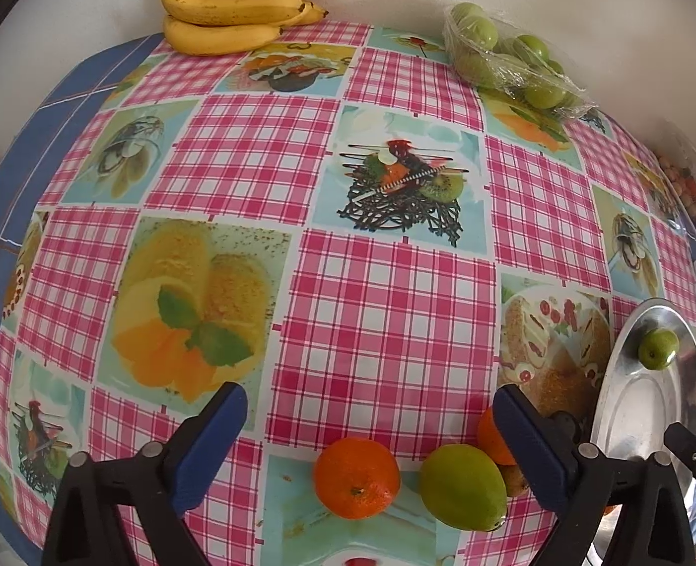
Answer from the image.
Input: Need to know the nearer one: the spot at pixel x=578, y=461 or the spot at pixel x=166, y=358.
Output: spot at pixel x=578, y=461
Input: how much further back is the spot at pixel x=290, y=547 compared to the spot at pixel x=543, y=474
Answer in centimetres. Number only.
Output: 5.8
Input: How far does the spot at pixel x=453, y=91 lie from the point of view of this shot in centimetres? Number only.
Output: 24.7
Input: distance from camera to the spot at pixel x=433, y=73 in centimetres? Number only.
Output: 26.0
